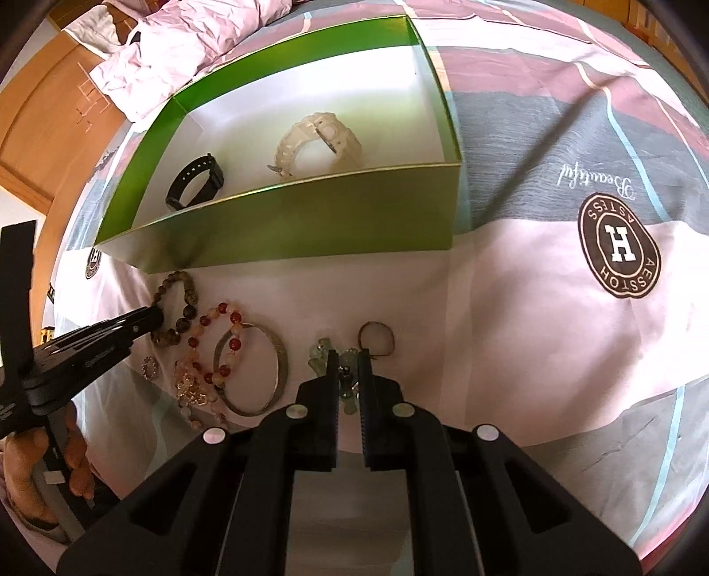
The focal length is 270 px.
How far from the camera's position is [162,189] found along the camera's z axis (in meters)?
0.231

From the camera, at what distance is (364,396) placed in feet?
0.290

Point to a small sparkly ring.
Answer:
(149, 367)

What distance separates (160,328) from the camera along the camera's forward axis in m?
0.195

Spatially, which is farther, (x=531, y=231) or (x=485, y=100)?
(x=485, y=100)

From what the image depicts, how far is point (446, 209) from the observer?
11.1cm

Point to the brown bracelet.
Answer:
(175, 279)

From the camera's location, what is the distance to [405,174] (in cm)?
9.2

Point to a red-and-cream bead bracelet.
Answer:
(222, 310)

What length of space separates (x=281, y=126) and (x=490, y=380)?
26.9cm

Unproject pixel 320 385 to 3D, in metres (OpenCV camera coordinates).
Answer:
(-0.011, 0.035, 0.094)

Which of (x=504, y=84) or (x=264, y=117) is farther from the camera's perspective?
(x=264, y=117)

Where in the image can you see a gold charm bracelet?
[191, 390]

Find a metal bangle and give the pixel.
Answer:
(282, 359)

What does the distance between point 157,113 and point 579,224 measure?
0.729m

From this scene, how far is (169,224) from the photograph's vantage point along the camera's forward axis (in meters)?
0.128

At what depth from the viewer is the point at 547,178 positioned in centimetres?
13.3

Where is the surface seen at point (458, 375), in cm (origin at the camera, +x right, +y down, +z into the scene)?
(5.6, 4.5, 12.9)

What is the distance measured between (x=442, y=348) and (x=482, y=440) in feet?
0.243

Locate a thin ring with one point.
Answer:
[377, 339]

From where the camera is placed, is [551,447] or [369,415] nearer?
[369,415]

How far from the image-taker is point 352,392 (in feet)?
0.439

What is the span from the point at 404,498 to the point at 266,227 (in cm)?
16.5
